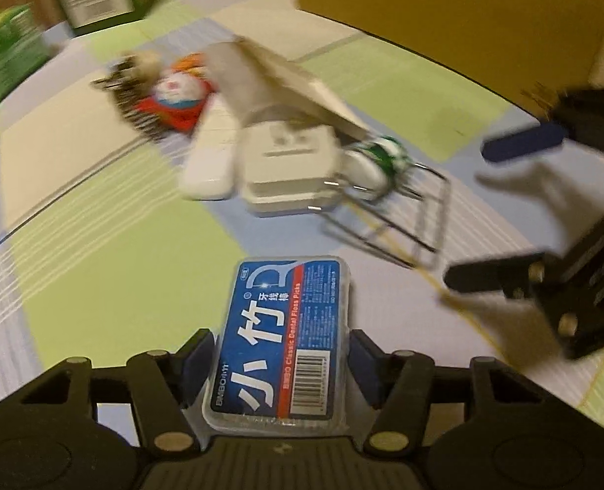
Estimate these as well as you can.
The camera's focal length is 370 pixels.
estimated depth of the blue dental floss pick box near (x=282, y=343): 141 millimeters
3D dist the spot at pixel (x=341, y=416) to the blue dental floss pick box near (x=282, y=343): 37 millimeters
the spot at pixel (x=437, y=46) depth from viewpoint: 300 millimeters
